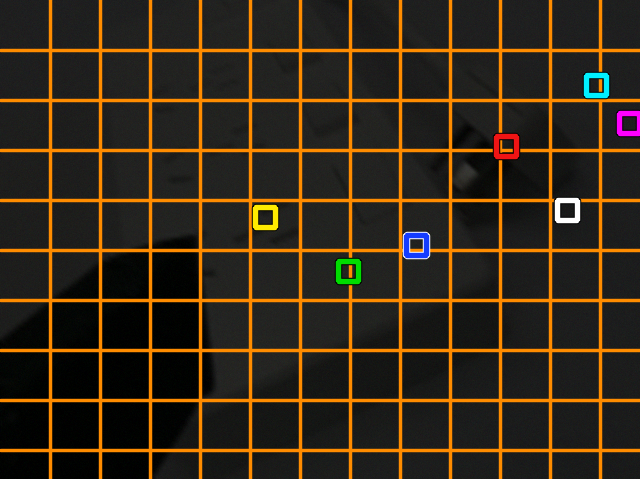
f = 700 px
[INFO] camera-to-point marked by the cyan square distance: 234 mm
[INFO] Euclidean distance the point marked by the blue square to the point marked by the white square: 55 mm
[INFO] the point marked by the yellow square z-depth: 199 mm
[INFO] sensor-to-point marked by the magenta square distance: 216 mm
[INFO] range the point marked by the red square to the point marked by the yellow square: 69 mm
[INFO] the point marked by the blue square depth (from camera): 174 mm
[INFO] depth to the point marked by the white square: 198 mm
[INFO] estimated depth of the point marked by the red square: 184 mm
